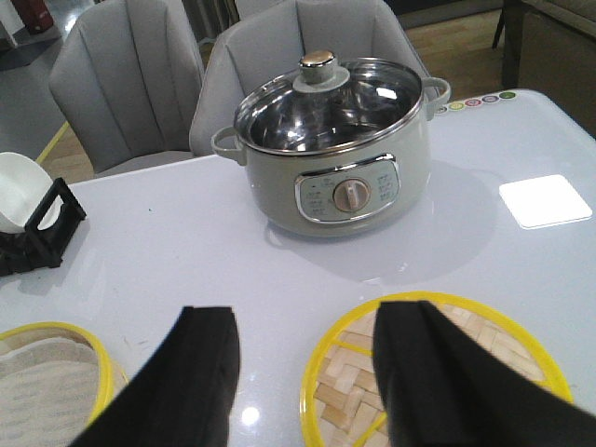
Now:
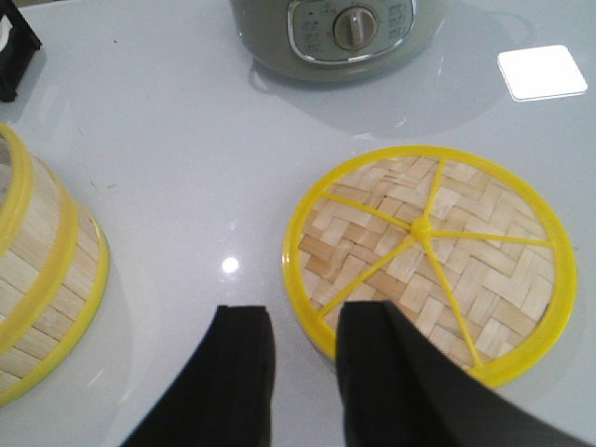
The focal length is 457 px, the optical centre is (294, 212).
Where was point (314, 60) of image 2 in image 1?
[320, 221]
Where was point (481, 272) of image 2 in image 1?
hidden
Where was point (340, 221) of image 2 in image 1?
[351, 368]
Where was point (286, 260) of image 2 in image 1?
[303, 409]
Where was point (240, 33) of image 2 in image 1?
[256, 201]
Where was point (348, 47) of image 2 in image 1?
[347, 209]
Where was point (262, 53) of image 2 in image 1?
[275, 216]
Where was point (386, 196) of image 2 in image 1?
hidden
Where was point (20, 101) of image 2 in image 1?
[64, 266]
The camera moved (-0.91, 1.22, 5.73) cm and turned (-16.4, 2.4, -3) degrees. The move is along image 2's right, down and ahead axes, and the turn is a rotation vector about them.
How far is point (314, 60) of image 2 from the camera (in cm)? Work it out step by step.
Match in image 1: (320, 221)
Lens distortion: small
Without the rotation = (320, 221) rotated by (16.4, -2.4, 3) degrees = (304, 88)
Parallax in y = 88 − 60 = 28 px
Pixels from centre = 88 − 212 = -124 px
Depth = (focal length × move down − pixels from centre × move ahead) ÷ parallax = (457 × 1.22 − (-124) × 5.73) ÷ 28 = (557.54 − (-710.52)) ÷ 28 = 1268.06 ÷ 28 = 45.3 cm
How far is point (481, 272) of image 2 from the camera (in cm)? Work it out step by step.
Match in image 1: hidden, so can't triangulate
Depth ≈ 33.3 cm
